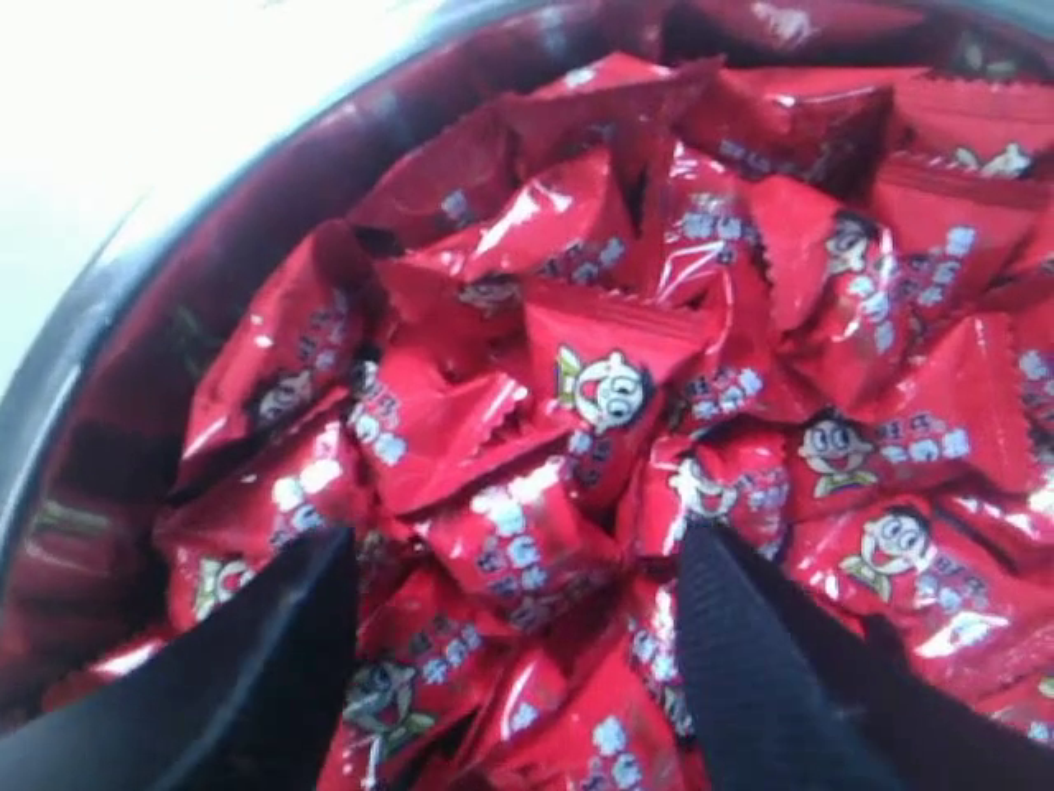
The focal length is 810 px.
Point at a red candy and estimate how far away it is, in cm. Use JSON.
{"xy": [975, 627], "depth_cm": 13.1}
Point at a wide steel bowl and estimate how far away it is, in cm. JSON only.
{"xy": [93, 411], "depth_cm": 11.5}
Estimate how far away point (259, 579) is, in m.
0.10
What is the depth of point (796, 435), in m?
0.14
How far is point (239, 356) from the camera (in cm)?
12.0
